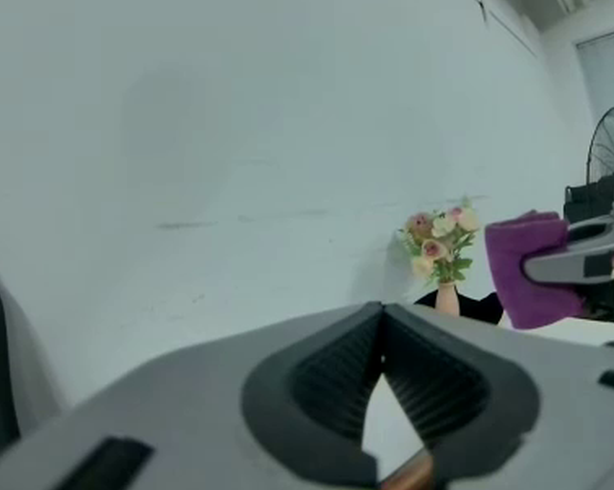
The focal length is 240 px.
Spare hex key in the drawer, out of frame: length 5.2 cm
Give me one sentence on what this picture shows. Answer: A wrist-camera view over a grey and black gripper shows a pale wall, a vase of flowers, and a purple cloth held by another gripper on the right.
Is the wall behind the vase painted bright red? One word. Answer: No
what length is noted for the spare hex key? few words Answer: 5.2 cm
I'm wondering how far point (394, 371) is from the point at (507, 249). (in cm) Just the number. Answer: 15.3
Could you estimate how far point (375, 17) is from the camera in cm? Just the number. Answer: 50.9
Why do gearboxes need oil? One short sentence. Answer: Oil reduces friction and wear between the gears and helps carry away heat.
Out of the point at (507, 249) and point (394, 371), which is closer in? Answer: point (394, 371)
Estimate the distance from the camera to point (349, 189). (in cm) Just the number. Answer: 54.8
